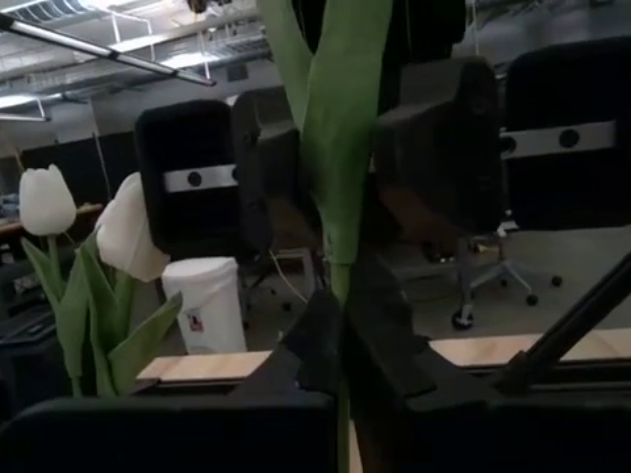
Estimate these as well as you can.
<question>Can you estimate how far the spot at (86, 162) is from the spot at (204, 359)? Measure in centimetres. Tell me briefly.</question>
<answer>Looks like 435.9cm.</answer>
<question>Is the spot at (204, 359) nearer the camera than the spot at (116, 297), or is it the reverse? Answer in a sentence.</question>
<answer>The spot at (116, 297) is closest.</answer>
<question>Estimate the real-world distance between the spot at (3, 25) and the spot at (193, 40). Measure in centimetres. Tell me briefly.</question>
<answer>Just about 217.9cm.</answer>
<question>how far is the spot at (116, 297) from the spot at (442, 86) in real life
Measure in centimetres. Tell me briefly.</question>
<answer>About 26.1cm.</answer>
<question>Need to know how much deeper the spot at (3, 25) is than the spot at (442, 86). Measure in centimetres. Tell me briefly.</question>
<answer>274.5cm behind.</answer>
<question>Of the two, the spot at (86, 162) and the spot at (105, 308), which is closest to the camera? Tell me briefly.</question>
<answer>Closer: the spot at (105, 308)</answer>
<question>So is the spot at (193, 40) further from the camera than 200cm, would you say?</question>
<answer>Yes</answer>
